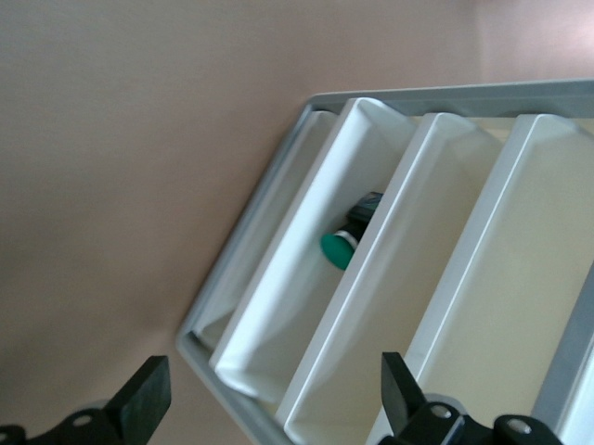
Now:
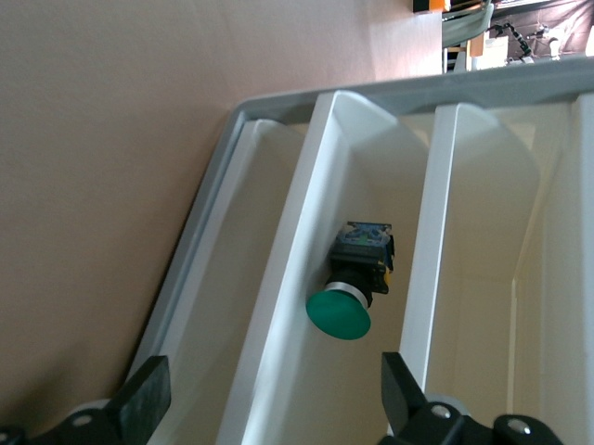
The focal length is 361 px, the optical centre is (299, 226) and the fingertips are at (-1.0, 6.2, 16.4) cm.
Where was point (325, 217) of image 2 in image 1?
[346, 187]
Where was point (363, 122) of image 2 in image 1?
[384, 119]
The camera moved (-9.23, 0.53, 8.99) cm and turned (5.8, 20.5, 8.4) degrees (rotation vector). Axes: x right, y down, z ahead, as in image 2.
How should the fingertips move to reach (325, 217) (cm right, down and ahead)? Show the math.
Match in image 1: (346, 187)
Lens distortion: small
Without the rotation = (346, 187) rotated by (-5.8, -20.5, -8.4) degrees = (212, 227)
Shift in x = 212 - 325 = -113 px
Pixels from centre = 212 - 299 = -87 px
Depth = (focal length × move right - pixels from centre × move ahead) / shift = (361 × (-9.23) - (-87) × 8.99) / (-113) = (-3332.03 - (-782.13)) / (-113) = -2549.9 / (-113) = 22.6 cm
Right of the camera = (x - centre x) × depth / focal length = (325 - 299) × 22.6 / 361 = 1.6 cm
Down from the camera = (y - centre y) × depth / focal length = (217 - 226) × 22.6 / 361 = -0.6 cm
From the fingertips = (right, down, depth) - fingertips = (1.6, -0.6, 22.6) - (-1.0, 6.2, 16.4) = (2.6, -6.8, 6.2) cm
Would the fingertips close on that exact spot? no
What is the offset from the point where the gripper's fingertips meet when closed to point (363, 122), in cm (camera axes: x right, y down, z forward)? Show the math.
Match in image 1: (384, 119)
Lens distortion: small
Without the rotation = (384, 119) rotated by (-5.8, -20.5, -8.4) degrees = (240, 158)
Shift in x = 240 - 363 = -123 px
Pixels from centre = 240 - 299 = -59 px
Depth = (focal length × move right - pixels from centre × move ahead) / shift = (361 × (-9.23) - (-59) × 8.99) / (-123) = (-3332.03 - (-530.41)) / (-123) = -2801.62 / (-123) = 22.8 cm
Right of the camera = (x - centre x) × depth / focal length = (363 - 299) × 22.8 / 361 = 4.0 cm
Down from the camera = (y - centre y) × depth / focal length = (122 - 226) × 22.8 / 361 = -6.6 cm
From the fingertips = (right, down, depth) - fingertips = (4.0, -6.6, 22.8) - (-1.0, 6.2, 16.4) = (5.0, -12.8, 6.4) cm
Would the fingertips close on that exact spot? no
